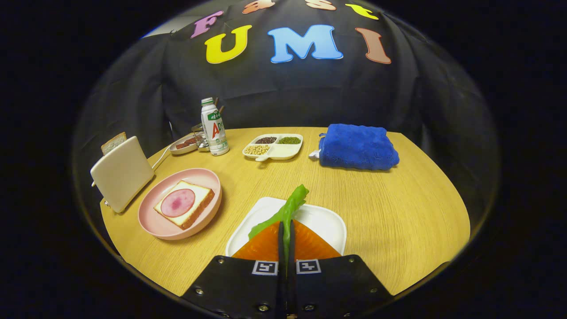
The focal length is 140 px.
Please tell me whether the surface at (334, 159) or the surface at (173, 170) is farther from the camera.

surface at (173, 170)

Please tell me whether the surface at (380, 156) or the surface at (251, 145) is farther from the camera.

surface at (251, 145)

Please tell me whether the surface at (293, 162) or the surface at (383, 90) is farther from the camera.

surface at (383, 90)

